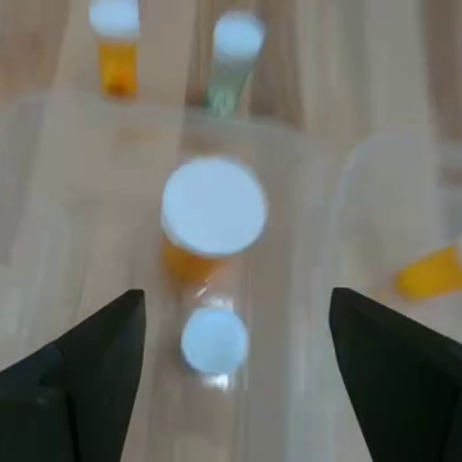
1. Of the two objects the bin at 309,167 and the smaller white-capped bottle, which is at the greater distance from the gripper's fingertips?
The bin
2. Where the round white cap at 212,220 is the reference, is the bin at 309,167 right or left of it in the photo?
Right
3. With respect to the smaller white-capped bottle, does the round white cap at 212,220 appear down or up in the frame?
Up
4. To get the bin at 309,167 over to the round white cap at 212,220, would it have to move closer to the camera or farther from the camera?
Closer
